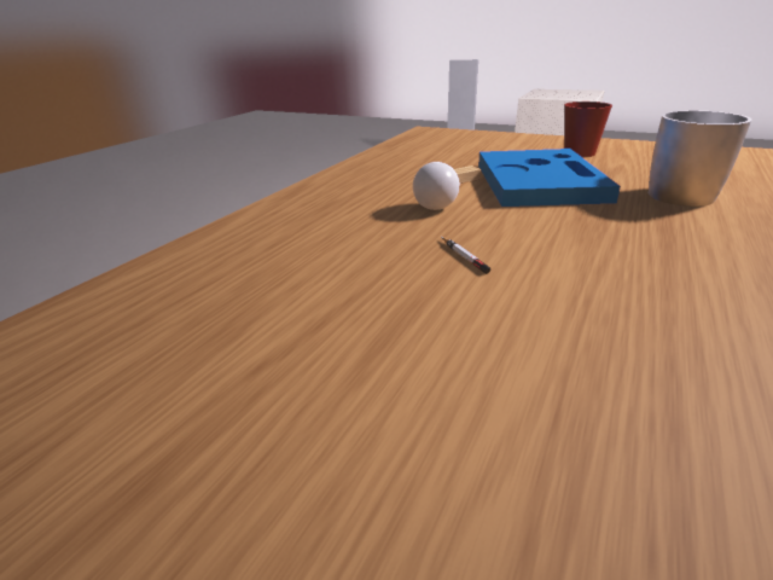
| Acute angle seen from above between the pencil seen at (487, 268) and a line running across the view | 66° |
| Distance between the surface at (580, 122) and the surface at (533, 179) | 210 mm |
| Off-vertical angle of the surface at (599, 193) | 0° |
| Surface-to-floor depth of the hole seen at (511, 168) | 4 mm |
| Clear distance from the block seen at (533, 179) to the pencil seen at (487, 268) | 124 mm |
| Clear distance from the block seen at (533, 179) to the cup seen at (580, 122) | 35 mm |
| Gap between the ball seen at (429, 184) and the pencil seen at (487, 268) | 69 mm |
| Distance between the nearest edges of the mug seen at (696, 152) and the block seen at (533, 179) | 46 mm |
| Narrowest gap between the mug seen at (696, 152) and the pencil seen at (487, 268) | 285 mm |
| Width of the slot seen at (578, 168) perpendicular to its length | 23 mm |
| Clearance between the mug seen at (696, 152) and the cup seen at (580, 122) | 145 mm |
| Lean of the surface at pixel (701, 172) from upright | 4° |
